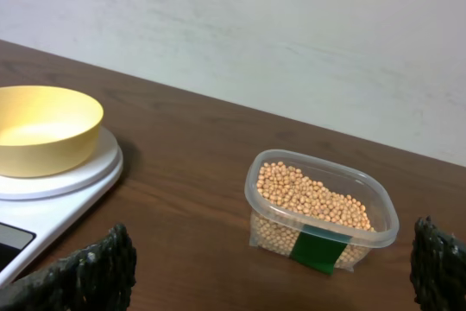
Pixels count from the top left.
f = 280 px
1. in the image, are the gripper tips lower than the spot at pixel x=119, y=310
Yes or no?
No
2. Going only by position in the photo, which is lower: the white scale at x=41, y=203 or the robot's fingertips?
The robot's fingertips
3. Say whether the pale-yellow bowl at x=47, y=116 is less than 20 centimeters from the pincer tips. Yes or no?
No
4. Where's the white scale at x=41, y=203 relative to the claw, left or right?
Left
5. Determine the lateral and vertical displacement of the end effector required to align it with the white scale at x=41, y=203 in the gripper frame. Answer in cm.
21.2 centimeters left and 7.8 centimeters down
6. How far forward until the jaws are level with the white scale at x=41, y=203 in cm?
Roughly 14.3 centimeters
